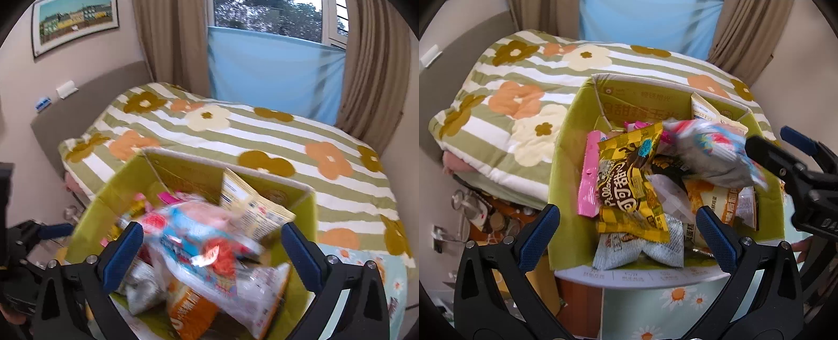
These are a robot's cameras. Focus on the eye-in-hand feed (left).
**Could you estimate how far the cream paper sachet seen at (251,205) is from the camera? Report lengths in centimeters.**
About 20.4 cm.

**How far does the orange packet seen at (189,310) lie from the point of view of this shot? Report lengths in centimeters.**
About 12.8 cm.

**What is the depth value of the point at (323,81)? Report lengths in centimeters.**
About 90.8 cm.

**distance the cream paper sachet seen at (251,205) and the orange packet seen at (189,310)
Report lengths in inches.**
About 5.9 in.

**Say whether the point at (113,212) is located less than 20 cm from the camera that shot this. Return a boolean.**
False

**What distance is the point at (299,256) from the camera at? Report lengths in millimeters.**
About 77 mm.

